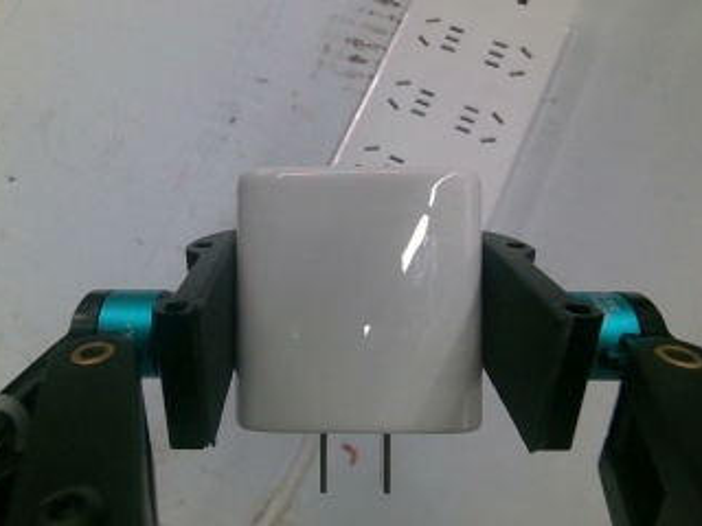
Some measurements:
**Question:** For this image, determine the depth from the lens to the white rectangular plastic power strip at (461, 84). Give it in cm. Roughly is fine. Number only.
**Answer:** 26

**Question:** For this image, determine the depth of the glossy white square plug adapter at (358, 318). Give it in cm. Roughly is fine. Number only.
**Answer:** 9

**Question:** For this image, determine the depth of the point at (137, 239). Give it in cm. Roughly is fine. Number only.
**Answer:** 28

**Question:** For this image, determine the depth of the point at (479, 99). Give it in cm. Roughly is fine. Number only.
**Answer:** 26

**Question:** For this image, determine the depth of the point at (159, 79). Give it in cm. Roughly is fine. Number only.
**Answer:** 30

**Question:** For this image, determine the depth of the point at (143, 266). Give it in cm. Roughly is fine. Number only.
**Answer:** 27

